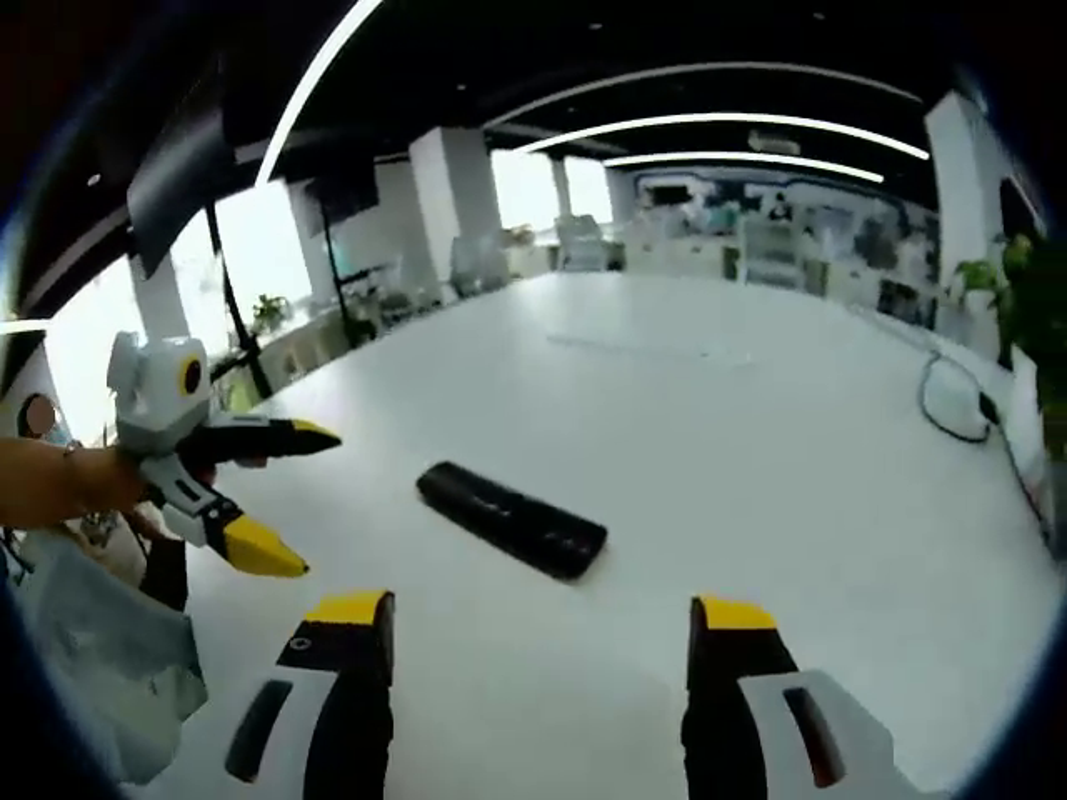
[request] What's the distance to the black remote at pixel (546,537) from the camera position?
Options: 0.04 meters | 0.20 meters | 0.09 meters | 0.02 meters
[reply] 0.20 meters
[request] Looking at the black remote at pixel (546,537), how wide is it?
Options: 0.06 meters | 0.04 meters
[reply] 0.04 meters
